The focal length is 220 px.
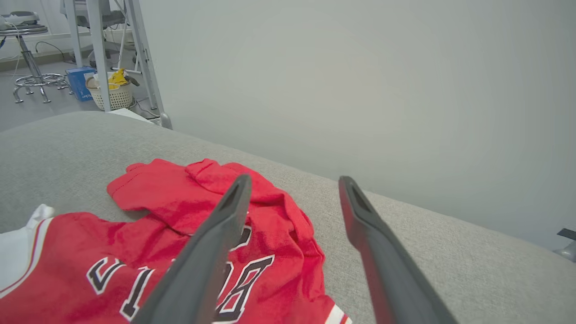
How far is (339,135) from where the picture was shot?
53.3 cm

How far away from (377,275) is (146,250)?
22.7 centimetres

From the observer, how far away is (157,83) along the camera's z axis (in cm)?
74.4

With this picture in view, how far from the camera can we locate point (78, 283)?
16.8 centimetres

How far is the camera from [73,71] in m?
1.38

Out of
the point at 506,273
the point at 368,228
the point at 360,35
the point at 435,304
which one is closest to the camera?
the point at 435,304

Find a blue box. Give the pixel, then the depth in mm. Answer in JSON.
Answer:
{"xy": [80, 83], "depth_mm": 1419}

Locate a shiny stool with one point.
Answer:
(28, 55)

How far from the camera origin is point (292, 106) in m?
0.55

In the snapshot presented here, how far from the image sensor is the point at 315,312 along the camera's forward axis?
0.18 meters

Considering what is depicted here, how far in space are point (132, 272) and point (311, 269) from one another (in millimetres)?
152

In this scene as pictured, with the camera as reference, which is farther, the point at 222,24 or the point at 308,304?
the point at 222,24

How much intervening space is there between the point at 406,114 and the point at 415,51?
0.388 feet

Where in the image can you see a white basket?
(114, 94)

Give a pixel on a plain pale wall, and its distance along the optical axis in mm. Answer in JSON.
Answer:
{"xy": [360, 67], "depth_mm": 439}

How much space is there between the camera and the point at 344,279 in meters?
0.22

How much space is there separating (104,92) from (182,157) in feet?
3.58

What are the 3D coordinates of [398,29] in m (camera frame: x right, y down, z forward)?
(0.194, -0.230, 0.381)

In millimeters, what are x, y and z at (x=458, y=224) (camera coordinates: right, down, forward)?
(254, 95, 321)

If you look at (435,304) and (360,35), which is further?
(360,35)

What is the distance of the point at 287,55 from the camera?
493mm
